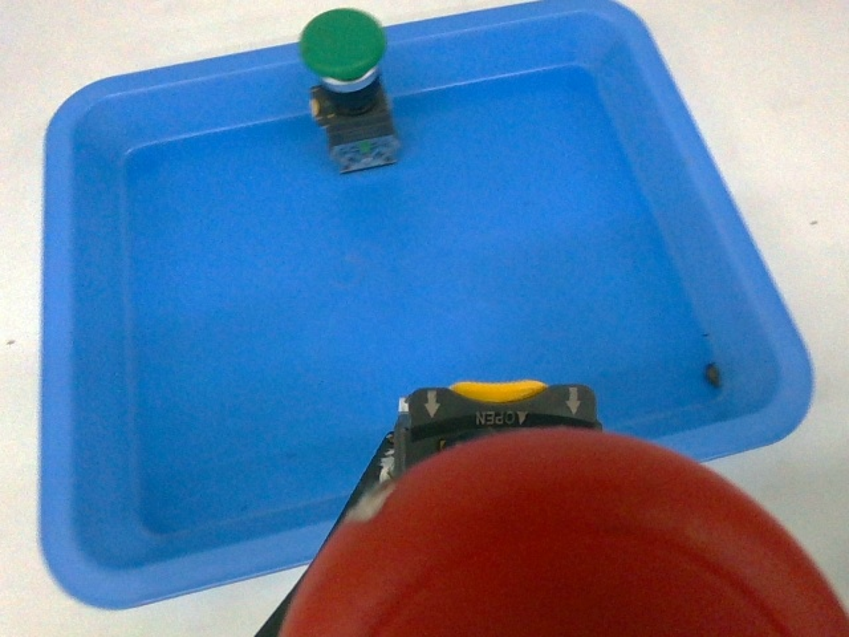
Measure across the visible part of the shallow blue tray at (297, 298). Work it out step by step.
True span: about 32.3 cm
Edges: (41, 362), (728, 193)
Span in the image = sqrt((728 - 41)^2 + (362 - 193)^2) = 707 px
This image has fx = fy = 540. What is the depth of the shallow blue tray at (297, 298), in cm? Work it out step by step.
Depth = focal length * true span / span in the image = 540 * 32.3 / 707 = 24.7 cm
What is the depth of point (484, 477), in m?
0.065
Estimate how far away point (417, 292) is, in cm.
27.0
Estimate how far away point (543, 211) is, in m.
0.288
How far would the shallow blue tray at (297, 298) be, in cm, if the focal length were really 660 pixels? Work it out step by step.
Depth = focal length * true span / span in the image = 660 * 32.3 / 707 = 30.2 cm
